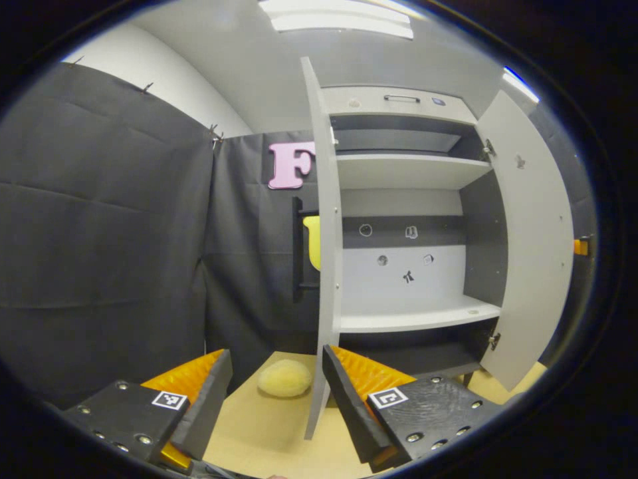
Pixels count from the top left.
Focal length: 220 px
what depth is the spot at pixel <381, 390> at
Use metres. 0.081 m.
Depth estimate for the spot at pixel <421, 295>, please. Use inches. 29.3 in.
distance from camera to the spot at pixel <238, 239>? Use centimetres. 102.4 cm.
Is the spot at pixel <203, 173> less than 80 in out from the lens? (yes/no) Yes.
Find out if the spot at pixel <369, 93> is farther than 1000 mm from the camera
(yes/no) No.
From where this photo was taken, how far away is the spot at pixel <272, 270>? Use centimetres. 99.9 cm.
